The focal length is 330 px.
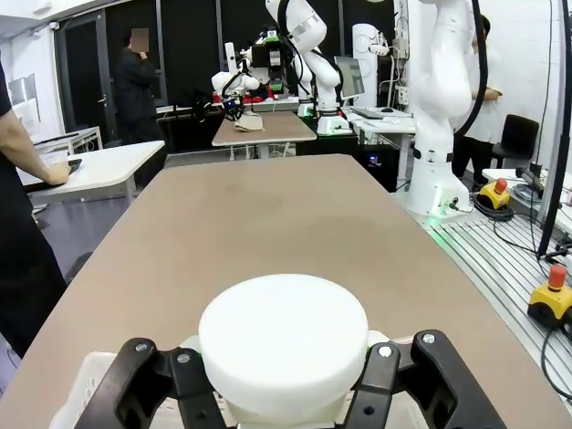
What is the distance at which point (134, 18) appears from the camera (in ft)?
12.36

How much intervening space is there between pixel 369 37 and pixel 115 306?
4523 mm

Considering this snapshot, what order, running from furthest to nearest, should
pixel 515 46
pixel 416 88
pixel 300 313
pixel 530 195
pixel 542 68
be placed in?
1. pixel 515 46
2. pixel 542 68
3. pixel 530 195
4. pixel 416 88
5. pixel 300 313

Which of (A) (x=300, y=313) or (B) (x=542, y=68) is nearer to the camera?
(A) (x=300, y=313)

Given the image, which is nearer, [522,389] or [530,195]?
[522,389]

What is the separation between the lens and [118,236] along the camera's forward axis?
22.53 inches

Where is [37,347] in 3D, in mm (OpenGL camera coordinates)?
(-309, -163, -303)

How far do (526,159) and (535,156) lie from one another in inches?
3.38

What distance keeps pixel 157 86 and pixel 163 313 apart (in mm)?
4538

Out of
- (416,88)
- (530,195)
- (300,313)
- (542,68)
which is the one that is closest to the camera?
(300,313)

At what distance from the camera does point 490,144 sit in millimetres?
2249

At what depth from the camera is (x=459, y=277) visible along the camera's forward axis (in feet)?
1.36

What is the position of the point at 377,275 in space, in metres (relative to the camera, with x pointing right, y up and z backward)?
(0.125, -0.083, -0.437)

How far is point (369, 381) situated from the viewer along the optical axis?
0.09 metres

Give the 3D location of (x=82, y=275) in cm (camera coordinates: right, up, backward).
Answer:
(-32.7, -9.6, -45.5)

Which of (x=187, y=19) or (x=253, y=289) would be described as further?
(x=187, y=19)

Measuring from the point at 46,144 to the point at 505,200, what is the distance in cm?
402.6

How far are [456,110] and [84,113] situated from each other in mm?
5185

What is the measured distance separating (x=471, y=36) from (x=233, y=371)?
3.025ft

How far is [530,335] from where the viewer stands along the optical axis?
17.67 inches

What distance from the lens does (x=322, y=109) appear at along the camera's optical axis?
190.5cm

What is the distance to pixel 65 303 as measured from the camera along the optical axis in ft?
1.27

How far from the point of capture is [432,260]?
45.7 cm
